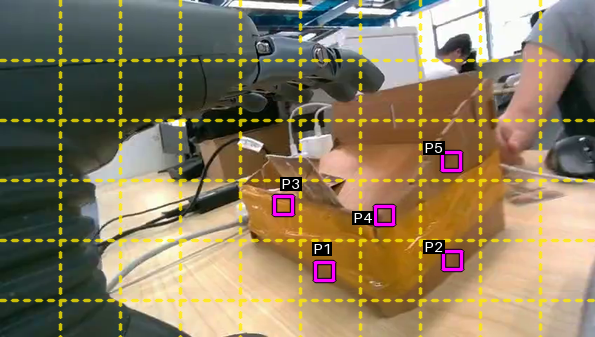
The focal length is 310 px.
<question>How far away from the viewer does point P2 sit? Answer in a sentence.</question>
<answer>Its depth is about 20.8 cm.</answer>
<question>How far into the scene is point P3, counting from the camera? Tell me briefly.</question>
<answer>Somewhere near 25.5 cm.</answer>
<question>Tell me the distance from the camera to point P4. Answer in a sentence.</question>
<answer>Point P4 sits about 17.0 cm away.</answer>
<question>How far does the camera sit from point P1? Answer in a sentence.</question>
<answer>It's about 23.4 cm away.</answer>
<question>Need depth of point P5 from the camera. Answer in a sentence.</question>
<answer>It's 20.6 cm away.</answer>
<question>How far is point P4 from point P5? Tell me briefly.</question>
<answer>7.3 cm</answer>
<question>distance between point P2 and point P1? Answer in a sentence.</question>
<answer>The distance is about 9.1 cm.</answer>
